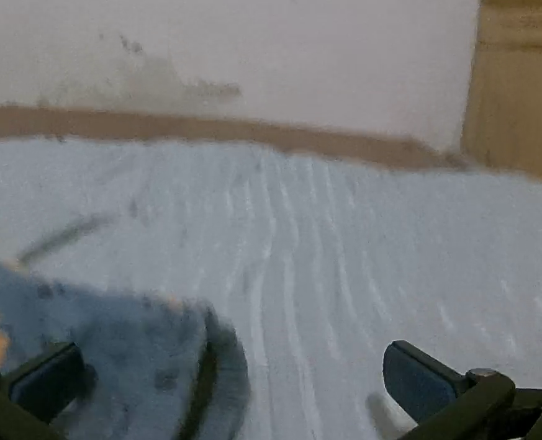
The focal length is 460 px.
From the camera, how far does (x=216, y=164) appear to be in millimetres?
550

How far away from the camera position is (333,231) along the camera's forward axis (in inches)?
15.74

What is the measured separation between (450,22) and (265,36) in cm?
61.6

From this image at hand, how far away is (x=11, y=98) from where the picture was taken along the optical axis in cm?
141.0

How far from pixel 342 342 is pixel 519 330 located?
0.427 ft

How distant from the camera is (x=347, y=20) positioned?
4.470 ft

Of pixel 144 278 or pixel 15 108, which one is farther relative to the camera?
pixel 15 108

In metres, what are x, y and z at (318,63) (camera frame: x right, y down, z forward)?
(0.153, -0.492, 1.405)

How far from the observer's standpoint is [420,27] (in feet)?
4.479

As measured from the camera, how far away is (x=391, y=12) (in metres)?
1.351

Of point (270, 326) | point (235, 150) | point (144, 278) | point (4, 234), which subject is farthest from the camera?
point (235, 150)

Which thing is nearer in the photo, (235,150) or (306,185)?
(306,185)

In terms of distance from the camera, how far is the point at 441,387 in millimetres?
102

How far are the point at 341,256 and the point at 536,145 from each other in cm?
92.4

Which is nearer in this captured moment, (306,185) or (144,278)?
(144,278)

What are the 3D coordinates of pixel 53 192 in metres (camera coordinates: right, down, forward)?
(-0.220, -0.030, 0.435)

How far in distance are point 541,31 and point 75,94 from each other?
1418mm

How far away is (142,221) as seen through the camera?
38.2 cm

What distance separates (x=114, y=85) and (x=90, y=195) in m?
1.111

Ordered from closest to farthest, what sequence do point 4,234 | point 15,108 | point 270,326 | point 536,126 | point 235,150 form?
point 270,326
point 4,234
point 235,150
point 536,126
point 15,108

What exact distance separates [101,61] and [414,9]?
1029 mm

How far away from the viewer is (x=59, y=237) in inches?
13.10

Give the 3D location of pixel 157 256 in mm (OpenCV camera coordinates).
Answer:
(-80, 26, 320)
